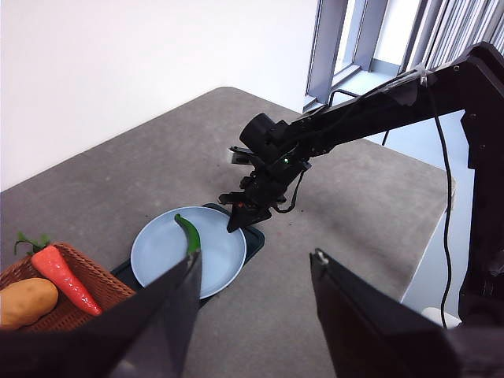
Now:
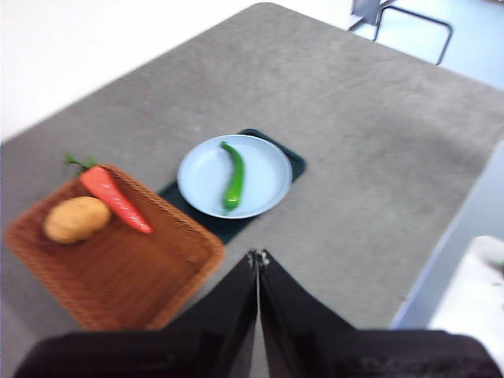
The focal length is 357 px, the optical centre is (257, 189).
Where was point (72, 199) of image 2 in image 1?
[21, 281]
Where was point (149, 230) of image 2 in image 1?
[99, 312]
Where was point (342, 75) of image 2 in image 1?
hidden
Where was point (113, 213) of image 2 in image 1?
[63, 294]
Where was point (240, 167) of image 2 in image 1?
[195, 242]
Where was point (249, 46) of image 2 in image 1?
[211, 125]
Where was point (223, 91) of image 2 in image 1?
[185, 167]
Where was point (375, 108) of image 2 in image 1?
[327, 184]
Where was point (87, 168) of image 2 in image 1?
[40, 247]
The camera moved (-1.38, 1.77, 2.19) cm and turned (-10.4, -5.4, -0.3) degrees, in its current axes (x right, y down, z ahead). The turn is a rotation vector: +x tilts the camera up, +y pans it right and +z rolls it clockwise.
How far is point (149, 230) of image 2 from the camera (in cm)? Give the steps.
In image 1: (99, 312)
Lens distortion: small
With the camera's turn undone = (99, 312) rotated by (10.4, 5.4, 0.3) degrees = (143, 239)
Parallax in y = 239 - 230 = 9 px, too small to triangulate
Depth by eye: about 57.6 cm
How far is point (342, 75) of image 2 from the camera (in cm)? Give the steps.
In image 1: hidden, so can't triangulate
Depth by eye: about 87.4 cm
